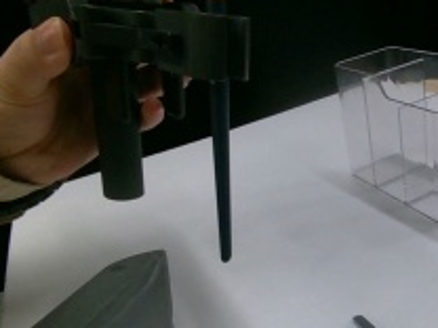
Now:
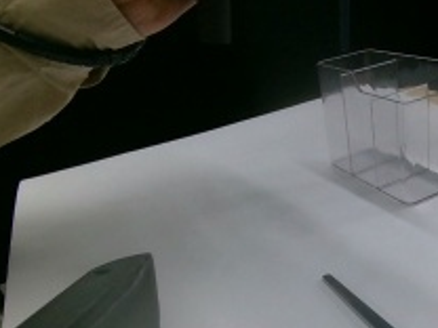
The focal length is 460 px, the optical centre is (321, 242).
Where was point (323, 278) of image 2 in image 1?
[353, 319]
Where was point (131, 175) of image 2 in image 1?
hidden
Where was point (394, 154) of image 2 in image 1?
[424, 163]
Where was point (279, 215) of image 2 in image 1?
[297, 237]
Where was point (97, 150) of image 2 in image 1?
hidden
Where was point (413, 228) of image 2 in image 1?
out of view
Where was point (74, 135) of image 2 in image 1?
hidden
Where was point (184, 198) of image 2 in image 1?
[193, 216]
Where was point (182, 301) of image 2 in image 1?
out of view
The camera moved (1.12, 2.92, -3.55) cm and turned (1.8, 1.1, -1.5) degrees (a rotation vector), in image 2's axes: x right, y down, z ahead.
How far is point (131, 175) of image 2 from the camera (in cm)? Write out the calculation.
In image 1: hidden, so can't triangulate
Estimated depth ~ 52.3 cm
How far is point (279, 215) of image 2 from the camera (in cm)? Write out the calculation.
In image 1: (297, 237)
Lens distortion: small
With the camera's turn undone = (297, 237) rotated by (-1.8, -1.1, 1.5) degrees = (288, 251)
Shift in y = 251 - 215 = 36 px
Pixels from centre = 251 - 242 = 9 px
Depth = (focal length * move down - pixels from centre * move ahead) / shift = (460 * 2.92 - 9 * (-3.55)) / 36 = (1343.2 - (-31.95)) / 36 = 1375.15 / 36 = 38.2 cm
